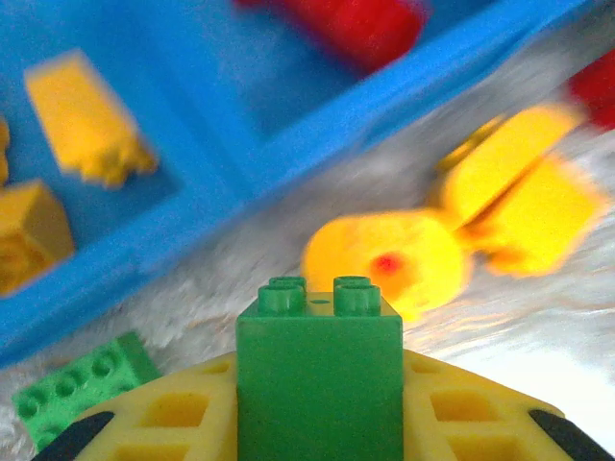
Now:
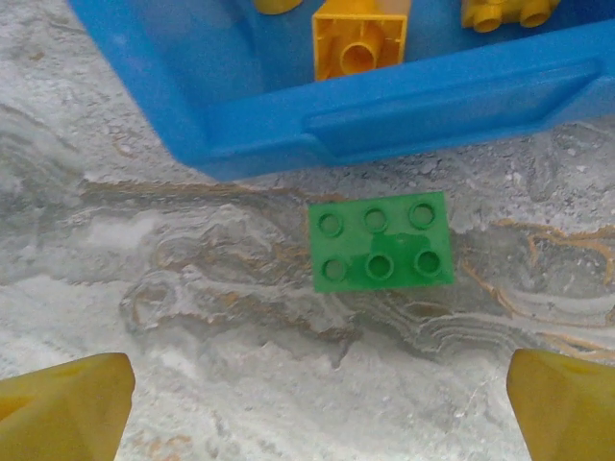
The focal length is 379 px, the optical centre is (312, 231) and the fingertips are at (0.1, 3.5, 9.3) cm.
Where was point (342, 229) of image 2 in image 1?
[45, 404]
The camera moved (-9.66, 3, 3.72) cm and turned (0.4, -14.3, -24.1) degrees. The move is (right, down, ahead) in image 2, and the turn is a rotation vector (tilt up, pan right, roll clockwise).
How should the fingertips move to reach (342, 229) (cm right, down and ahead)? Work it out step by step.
Same point in image 1: (45, 404)
Lens distortion: small
Corrected for the turn = (45, 404) rotated by (-0.4, 14.3, 24.1) degrees = (126, 293)
Parallax in x = 126 - 342 = -216 px
Pixels from centre = 126 - 312 = -186 px
Depth = (focal length × move right - pixels from centre × move ahead) / parallax = (379 × (-9.66) - (-186) × 3.72) / (-216) = (-3661.14 - (-691.92)) / (-216) = -2969.22 / (-216) = 13.7 cm
Right of the camera = (x - centre x) × depth / focal length = (342 - 312) × 13.7 / 379 = 1.1 cm
Down from the camera = (y - centre y) × depth / focal length = (229 - 231) × 13.7 / 379 = -0.1 cm
Offset = (right, down, depth) - fingertips = (1.1, -0.1, 13.7) - (0.1, 3.5, 9.3) = (1.0, -3.6, 4.4) cm
Between the fingers? no
